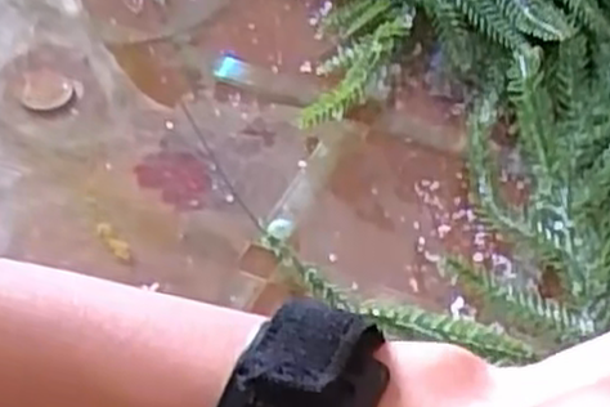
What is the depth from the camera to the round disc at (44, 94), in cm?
37.0
